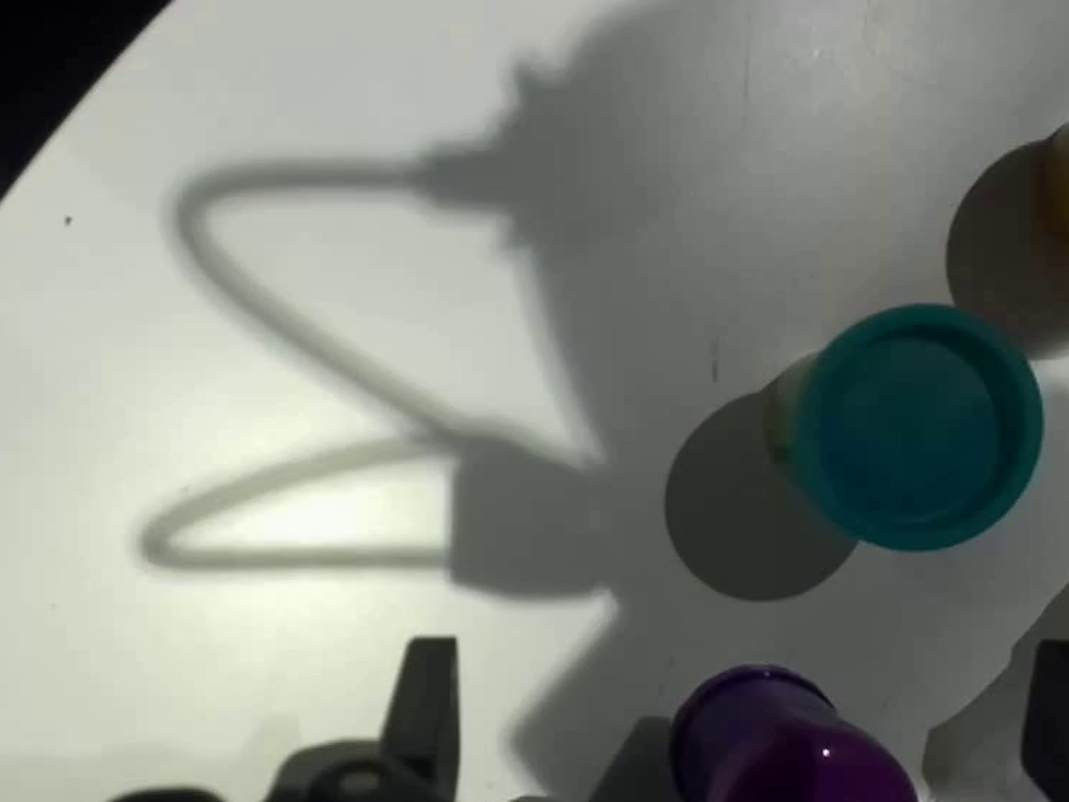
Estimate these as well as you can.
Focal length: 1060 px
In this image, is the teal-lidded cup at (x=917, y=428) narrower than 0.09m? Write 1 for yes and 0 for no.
1

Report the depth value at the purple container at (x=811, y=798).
The depth is 22.1cm.

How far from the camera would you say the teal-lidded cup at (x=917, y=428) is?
It's 22.1cm away.

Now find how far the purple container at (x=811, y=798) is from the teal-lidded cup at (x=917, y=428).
Approximately 8.0cm.

